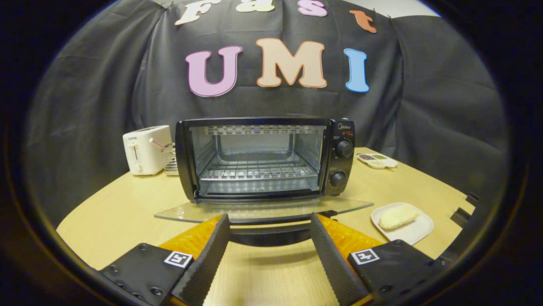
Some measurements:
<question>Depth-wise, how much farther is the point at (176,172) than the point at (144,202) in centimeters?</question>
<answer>14.9 cm</answer>
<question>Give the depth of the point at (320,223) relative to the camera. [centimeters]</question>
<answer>12.0 cm</answer>
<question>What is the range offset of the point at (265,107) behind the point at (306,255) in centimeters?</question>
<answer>53.3 cm</answer>
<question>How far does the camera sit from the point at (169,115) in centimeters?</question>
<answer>70.1 cm</answer>
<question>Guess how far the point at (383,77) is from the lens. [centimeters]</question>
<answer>69.3 cm</answer>
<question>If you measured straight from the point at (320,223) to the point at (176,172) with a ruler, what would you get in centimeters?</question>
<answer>45.6 cm</answer>
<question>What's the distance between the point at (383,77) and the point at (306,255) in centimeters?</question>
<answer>104.0 cm</answer>
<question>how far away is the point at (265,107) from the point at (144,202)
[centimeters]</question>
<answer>63.6 cm</answer>
